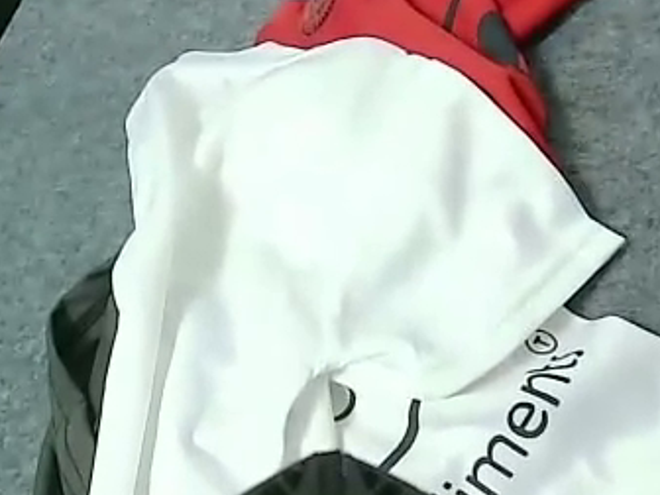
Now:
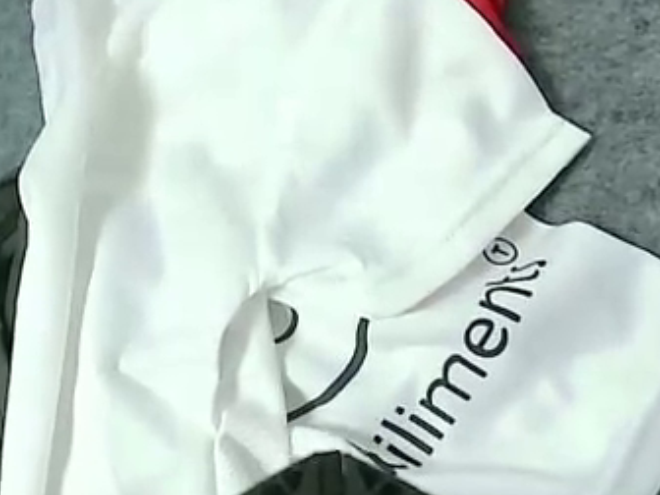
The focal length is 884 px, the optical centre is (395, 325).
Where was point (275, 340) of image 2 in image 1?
[335, 418]
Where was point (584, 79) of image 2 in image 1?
[619, 189]
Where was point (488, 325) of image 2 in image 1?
[529, 408]
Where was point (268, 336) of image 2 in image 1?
[328, 415]
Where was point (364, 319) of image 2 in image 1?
[416, 400]
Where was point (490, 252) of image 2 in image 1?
[531, 342]
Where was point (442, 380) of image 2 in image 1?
[487, 458]
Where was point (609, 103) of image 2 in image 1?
[642, 210]
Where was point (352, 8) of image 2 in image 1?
[410, 127]
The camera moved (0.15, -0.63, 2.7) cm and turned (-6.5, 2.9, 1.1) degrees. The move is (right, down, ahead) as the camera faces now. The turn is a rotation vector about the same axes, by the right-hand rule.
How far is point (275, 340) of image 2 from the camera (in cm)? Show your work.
Match in image 1: (335, 418)
Lens distortion: small
Corrected for the turn = (335, 418) rotated by (6.5, -2.9, -1.1) degrees = (291, 319)
Shift in y = 319 - 340 = -21 px
Pixels from centre = 319 - 325 = -6 px
Depth = (focal length * move down - pixels from centre * move ahead) / shift = (884 * (-0.63) - (-6) * 2.7) / (-21) = (-556.92 - (-16.2)) / (-21) = -540.72 / (-21) = 25.7 cm
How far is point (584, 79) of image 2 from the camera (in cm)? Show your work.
Match in image 1: (619, 189)
Lens distortion: small
Corrected for the turn = (619, 189) rotated by (6.5, -2.9, -1.1) degrees = (573, 82)
Shift in x = 573 - 584 = -11 px
Pixels from centre = 573 - 395 = 178 px
Depth = (focal length * move right - pixels from centre * move ahead) / shift = (884 * 0.15 - 178 * 2.7) / (-11) = (132.6 - 480.6) / (-11) = -348 / (-11) = 31.6 cm
